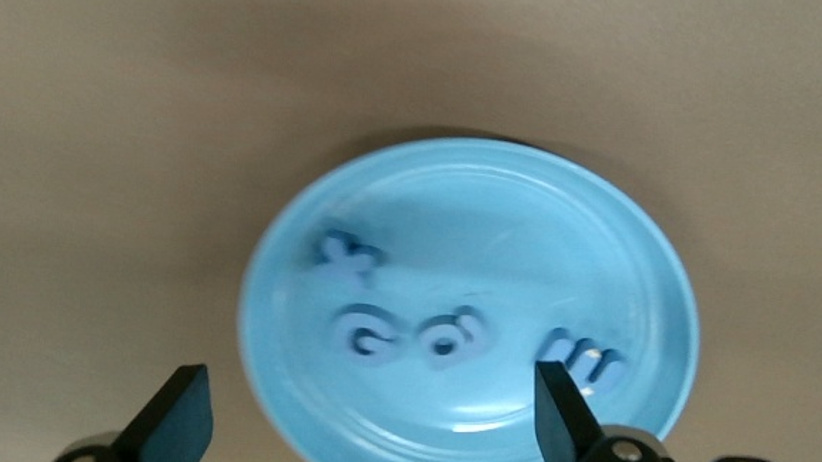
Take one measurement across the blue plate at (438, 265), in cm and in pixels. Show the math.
True size ~ 19.5 cm
Edge pixels: (270, 417), (655, 225)
Size in the image = sqrt((655 - 270)**2 + (417 - 225)**2) = 430 px
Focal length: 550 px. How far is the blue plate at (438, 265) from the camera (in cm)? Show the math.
Distance from the camera = focal length * true size / size in the image = 550 * 19.5 / 430 = 24.9 cm
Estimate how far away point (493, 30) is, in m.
0.220
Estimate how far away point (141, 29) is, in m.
0.234
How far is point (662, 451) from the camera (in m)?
0.107
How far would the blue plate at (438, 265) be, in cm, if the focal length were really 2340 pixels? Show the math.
Distance from the camera = focal length * true size / size in the image = 2340 * 19.5 / 430 = 106.1 cm
